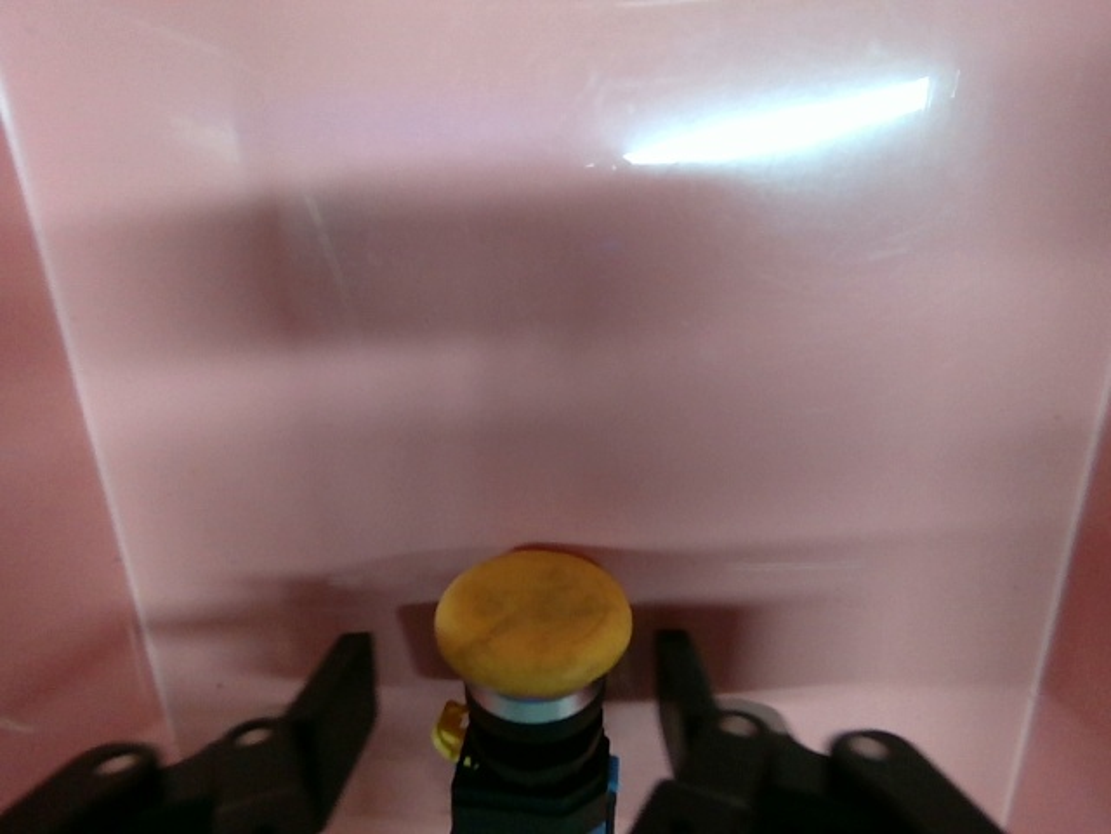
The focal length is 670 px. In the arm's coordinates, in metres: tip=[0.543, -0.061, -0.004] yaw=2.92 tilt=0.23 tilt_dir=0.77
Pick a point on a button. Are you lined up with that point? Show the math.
Button: pixel (530, 629)
Spot straight below the gripper: (515, 664)
Gap right in the image ≈ 0.008 m
Gap up in the image ≈ 0.027 m
Image right, in the arm's axes = (cos(yaw), sin(yaw)) = (cos(2.92), sin(2.92)) = (-0.976, 0.220)
Image up, in the arm's axes = (-sin(yaw), cos(yaw)) = (-0.220, -0.976)
Move = gap right × image right + gap up × image up = 0.008 × (-0.976, 0.220) + 0.027 × (-0.220, -0.976) = (-0.014, -0.025) m
Target = tip + move = (0.543, -0.061) + (-0.014, -0.025) = (0.529, -0.086) m
Distance to move = √((-0.014)² + (-0.025)²) = 0.029 m
Lined up (within 0.02 m)? 0.029 ≥ 0.02, so no
